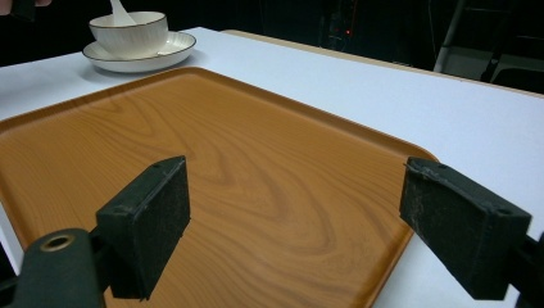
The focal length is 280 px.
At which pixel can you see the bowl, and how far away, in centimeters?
[130, 31], 41.0 centimeters

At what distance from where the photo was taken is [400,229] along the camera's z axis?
0.19 metres

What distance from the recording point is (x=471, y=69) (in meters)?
1.44

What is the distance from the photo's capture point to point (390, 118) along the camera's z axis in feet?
1.05

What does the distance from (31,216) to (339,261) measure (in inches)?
8.60

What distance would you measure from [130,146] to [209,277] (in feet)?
0.56

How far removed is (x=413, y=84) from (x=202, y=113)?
0.994 ft

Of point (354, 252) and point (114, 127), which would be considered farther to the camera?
point (114, 127)

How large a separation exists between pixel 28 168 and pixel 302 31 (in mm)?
1588

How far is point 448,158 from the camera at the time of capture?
0.850ft

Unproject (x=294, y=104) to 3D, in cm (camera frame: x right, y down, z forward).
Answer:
(2.7, -5.7, 32.5)

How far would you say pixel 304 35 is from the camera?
5.300ft

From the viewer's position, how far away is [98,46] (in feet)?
1.47

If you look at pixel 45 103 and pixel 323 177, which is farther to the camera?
pixel 45 103

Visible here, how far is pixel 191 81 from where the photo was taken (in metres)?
0.41

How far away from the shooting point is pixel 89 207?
0.21 metres

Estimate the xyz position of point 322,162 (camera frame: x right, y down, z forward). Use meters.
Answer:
(0.046, 0.008, 0.250)

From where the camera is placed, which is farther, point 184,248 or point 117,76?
point 117,76
